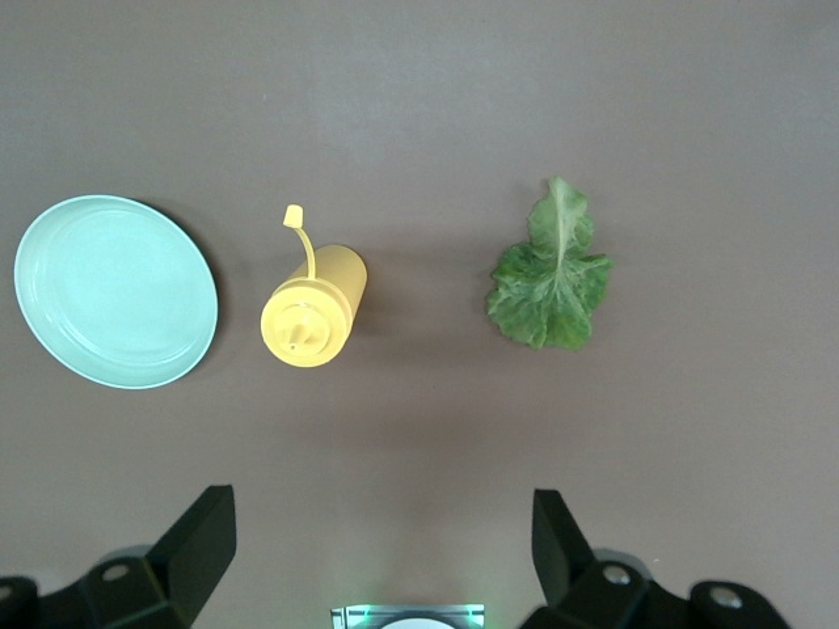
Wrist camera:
(1) How far is the lettuce leaf @ (551, 274) displaced vertically from the end effector's aim, in the end effector frame? Use a full sentence.
Solution: From the hand camera's perspective, the lettuce leaf @ (551, 274) is offset from the gripper centerline by 2.4 in up.
(2) Identify whether the lettuce leaf @ (551, 274) is left or right of the gripper in the image. Use a full sentence.
Solution: In this image, the lettuce leaf @ (551, 274) sits on the gripper's right.
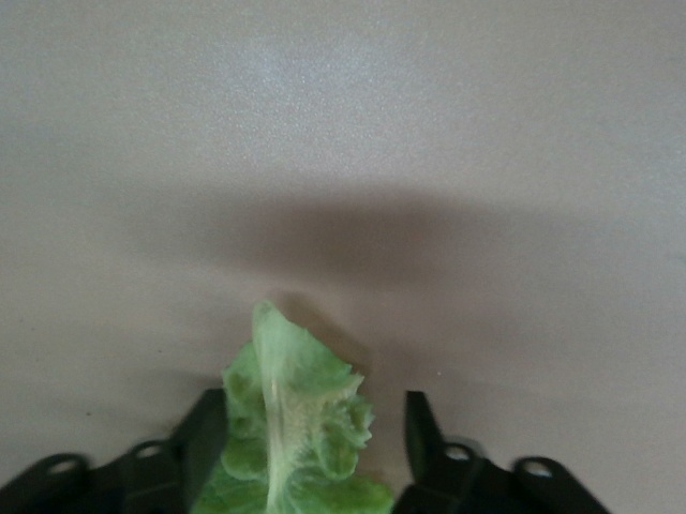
(3) How far is the leaf @ (289, 438) displaced vertically from the end effector's aim, in the end effector frame? Use a full sentence.
Solution: From the hand camera's perspective, the leaf @ (289, 438) is offset from the gripper centerline by 0.2 in down.
